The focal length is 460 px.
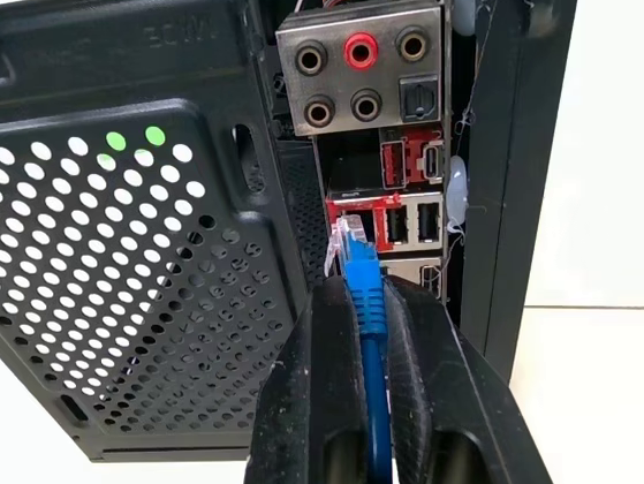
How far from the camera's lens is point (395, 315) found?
0.080 metres

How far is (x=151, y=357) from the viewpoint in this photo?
0.544 ft

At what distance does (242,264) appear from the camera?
139 millimetres

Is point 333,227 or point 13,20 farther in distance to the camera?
point 333,227

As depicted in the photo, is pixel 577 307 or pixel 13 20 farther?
pixel 577 307

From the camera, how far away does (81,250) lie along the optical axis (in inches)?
5.40

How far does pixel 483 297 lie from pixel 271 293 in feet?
0.220

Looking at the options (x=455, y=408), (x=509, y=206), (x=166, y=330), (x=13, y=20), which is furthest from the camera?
(x=166, y=330)

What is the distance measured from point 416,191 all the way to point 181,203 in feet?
0.214

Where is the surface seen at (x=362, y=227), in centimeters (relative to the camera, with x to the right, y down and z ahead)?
(1.1, -0.4, 12.4)

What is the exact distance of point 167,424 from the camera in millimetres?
191

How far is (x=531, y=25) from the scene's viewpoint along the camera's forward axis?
0.097 metres

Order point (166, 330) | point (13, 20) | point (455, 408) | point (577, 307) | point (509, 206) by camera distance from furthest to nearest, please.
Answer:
point (577, 307) > point (166, 330) > point (509, 206) > point (13, 20) > point (455, 408)

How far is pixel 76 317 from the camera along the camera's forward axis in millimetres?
154

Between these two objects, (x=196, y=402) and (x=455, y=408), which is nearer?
(x=455, y=408)

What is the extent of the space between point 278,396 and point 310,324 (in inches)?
0.57

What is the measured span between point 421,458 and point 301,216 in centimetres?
8.3

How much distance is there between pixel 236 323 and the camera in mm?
154

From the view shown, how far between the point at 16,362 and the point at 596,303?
0.938ft

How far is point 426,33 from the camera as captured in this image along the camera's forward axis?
0.101 meters

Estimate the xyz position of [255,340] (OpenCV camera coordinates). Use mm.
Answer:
(-24, 35, 159)

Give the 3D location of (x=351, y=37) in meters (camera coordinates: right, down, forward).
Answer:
(0.007, -0.046, 0.102)

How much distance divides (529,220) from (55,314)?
0.505 ft
